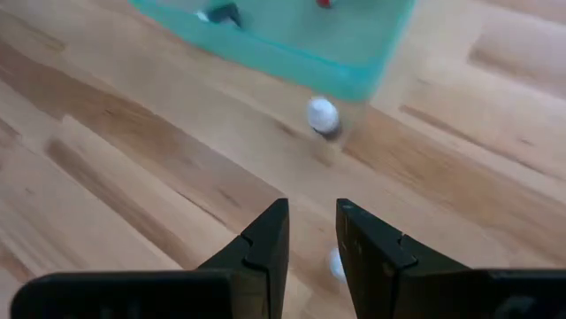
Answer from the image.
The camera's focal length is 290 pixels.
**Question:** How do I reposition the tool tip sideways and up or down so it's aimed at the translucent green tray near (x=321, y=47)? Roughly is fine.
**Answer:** 1 centimeter right, 6 centimeters up.

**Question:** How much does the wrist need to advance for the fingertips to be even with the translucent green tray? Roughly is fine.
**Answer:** About 14 centimeters.

